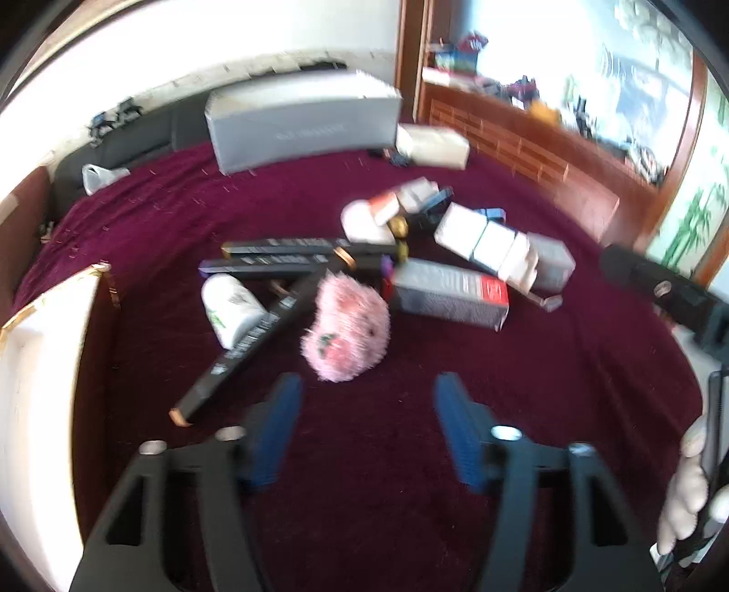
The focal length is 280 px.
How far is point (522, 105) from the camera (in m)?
0.668
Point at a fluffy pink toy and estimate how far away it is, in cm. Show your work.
Pixel: (347, 338)
Endpoints: (332, 381), (363, 285)
Size in the image = sqrt((363 - 332)**2 + (381 - 285)**2) = 101 px
Physical size ~ 5.5 cm
Distance from the camera = focal length * physical size / size in the image = 280 * 5.5 / 101 = 15.2 cm
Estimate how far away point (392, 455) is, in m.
0.136
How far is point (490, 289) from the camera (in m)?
0.178
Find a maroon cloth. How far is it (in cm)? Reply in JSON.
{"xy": [368, 506], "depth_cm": 11.7}
